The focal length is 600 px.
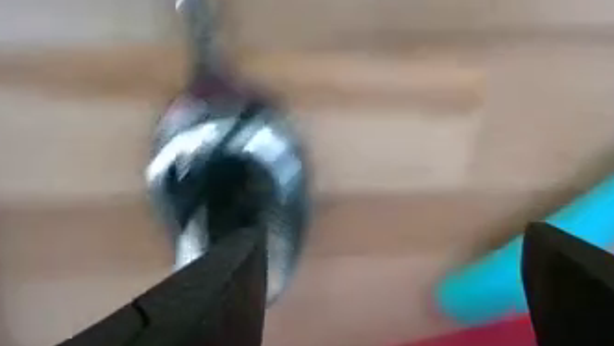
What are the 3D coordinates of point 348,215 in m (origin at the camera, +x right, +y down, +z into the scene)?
(0.013, 0.012, 0.178)

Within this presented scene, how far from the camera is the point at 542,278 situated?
9.6 cm

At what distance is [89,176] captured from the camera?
16.9cm

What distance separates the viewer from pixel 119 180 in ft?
0.558

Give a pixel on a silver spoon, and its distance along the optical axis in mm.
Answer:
[224, 158], 150 mm

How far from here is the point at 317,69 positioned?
0.156m

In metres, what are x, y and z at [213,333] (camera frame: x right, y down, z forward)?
(-0.011, 0.020, 0.076)

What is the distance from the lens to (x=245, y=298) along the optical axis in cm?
8.9

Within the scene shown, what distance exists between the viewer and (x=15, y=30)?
14.9cm

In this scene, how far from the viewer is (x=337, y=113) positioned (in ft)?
0.533

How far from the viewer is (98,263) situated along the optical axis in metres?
0.183

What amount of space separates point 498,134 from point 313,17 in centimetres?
6.2

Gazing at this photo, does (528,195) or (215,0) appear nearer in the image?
(215,0)

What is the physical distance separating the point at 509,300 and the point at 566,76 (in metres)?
0.071

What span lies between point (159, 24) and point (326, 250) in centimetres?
8.2

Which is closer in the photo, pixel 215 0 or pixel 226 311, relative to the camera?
pixel 226 311

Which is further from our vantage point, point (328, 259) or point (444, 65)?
point (328, 259)

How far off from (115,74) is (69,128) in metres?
0.020
